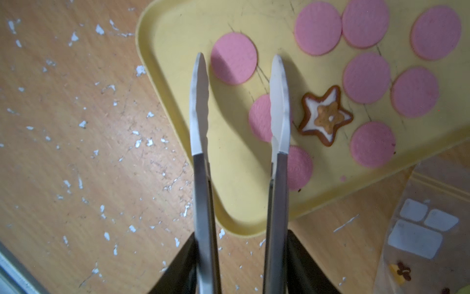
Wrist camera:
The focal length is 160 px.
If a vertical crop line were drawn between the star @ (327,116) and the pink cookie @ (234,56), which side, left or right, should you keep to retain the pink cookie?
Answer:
left
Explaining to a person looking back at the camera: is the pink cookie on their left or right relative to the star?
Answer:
right
